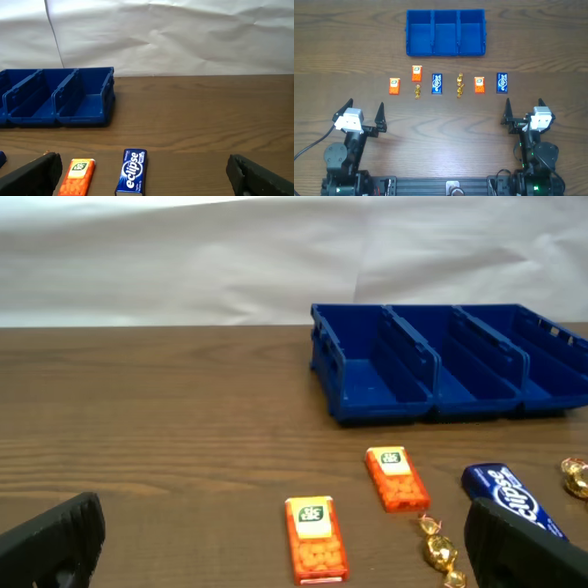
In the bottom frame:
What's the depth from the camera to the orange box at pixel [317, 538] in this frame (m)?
Around 0.271 m
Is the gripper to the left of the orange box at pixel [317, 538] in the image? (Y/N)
Y
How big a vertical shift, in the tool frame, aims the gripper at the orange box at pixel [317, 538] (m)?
Down by 0.149 m
